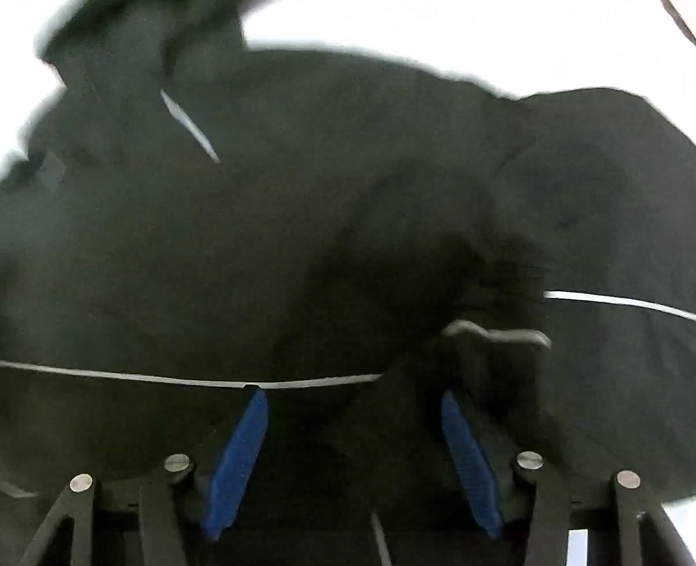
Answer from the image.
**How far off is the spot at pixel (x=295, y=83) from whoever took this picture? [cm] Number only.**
18.5

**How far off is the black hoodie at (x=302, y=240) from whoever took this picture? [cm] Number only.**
15.5

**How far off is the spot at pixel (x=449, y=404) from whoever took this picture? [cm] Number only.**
10.6

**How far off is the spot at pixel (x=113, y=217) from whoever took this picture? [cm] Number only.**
17.1

